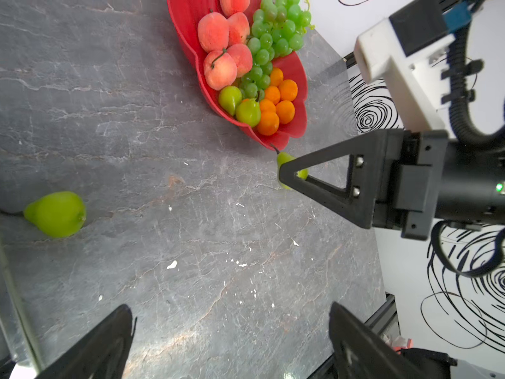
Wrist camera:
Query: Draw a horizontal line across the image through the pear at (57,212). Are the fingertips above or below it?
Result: below
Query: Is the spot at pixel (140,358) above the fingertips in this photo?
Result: no
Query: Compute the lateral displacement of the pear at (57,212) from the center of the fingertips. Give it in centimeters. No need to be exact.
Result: left 12 cm
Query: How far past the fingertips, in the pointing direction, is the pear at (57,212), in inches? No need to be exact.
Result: approx. 2 in
